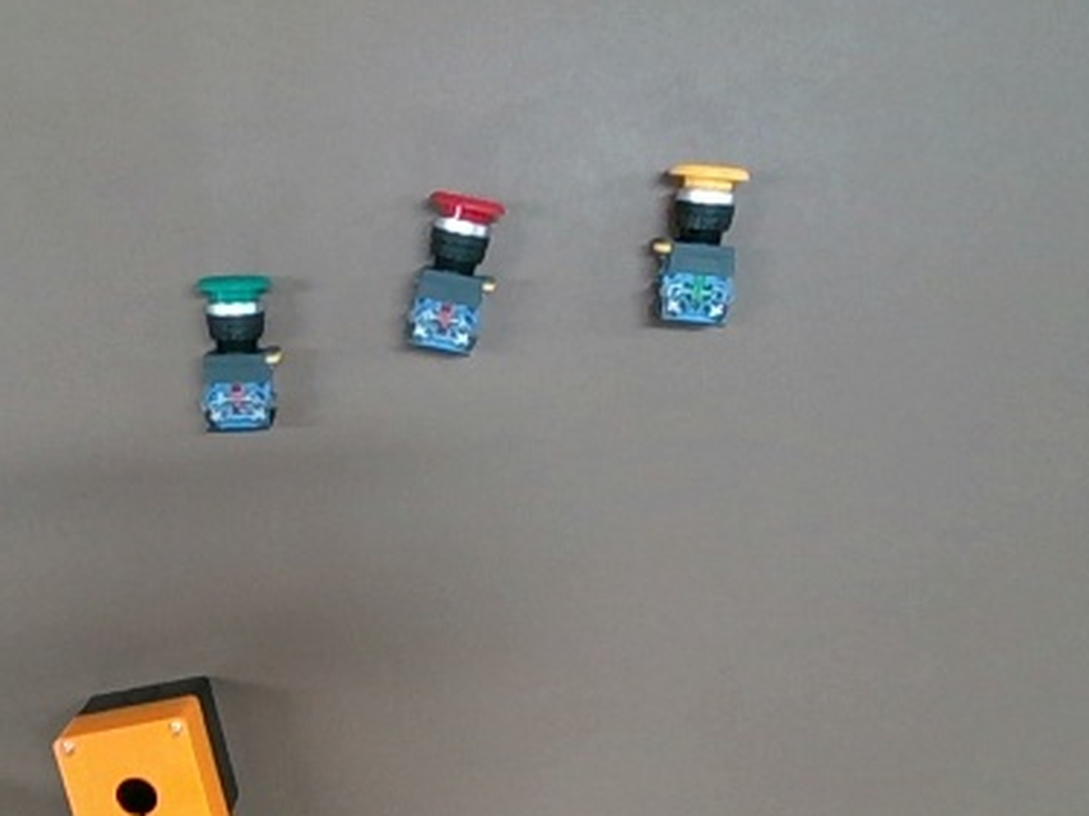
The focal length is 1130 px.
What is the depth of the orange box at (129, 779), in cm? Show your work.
Real span ≈ 8.4 cm
Edge pixels: (67, 791), (227, 762)
Apparent span = √((227 - 67)² + (791 - 762)²) = 163 px
Depth = focal length × real span / apparent span = 1130 × 8.4 / 163 = 58.2 cm
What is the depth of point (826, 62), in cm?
55.7
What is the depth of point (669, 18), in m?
0.554
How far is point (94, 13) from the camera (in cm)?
55.9
